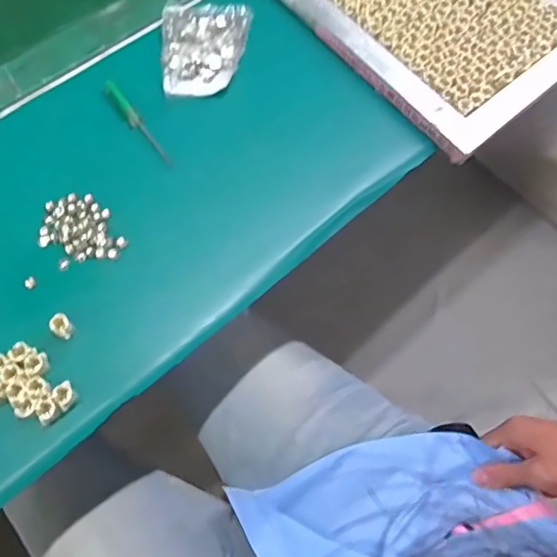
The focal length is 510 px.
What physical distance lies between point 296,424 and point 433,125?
35.0 cm

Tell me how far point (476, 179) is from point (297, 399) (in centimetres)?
91.9

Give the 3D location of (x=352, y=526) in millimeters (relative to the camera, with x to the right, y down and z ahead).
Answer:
(65, 221, 484)

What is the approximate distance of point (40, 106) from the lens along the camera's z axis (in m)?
0.485

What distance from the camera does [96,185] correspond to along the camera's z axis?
48.5cm

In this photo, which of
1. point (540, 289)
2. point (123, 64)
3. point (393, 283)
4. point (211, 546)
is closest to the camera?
point (123, 64)

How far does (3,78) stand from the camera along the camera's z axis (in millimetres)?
492

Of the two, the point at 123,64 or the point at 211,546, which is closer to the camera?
the point at 123,64

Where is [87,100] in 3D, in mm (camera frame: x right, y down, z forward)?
(-192, -179, 492)

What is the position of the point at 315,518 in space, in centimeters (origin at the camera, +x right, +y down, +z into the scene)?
(3.3, 21.9, 49.3)

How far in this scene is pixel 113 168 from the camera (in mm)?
488

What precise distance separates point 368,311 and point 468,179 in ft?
1.374

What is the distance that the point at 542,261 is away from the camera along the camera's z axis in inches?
48.88

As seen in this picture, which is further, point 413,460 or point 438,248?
point 438,248

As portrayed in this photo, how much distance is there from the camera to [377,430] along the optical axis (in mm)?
567

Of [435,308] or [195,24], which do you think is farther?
[435,308]

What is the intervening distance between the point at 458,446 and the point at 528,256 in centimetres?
86.2

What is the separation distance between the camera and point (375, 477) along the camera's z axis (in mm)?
514

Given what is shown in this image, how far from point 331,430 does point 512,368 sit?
846 mm

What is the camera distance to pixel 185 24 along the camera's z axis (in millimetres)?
520

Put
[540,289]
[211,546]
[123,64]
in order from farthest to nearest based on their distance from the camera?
[540,289] > [211,546] > [123,64]

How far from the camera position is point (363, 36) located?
20.76 inches

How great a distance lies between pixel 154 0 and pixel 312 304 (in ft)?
3.161
